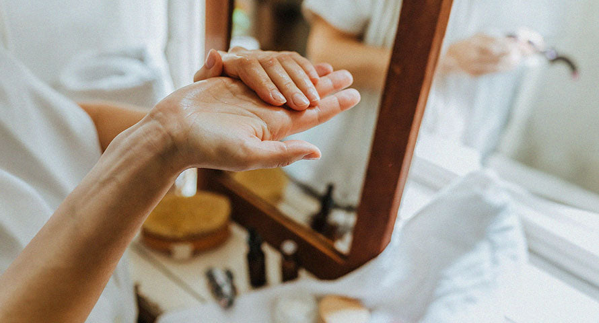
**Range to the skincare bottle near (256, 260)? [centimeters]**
90.1 cm.

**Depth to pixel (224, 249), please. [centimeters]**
100.8 cm.

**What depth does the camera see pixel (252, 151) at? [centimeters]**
54.0 cm.

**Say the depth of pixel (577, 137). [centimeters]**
97.7 cm.

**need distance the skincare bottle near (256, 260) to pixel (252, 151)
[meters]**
0.395 m.

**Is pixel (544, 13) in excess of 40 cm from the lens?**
Yes.

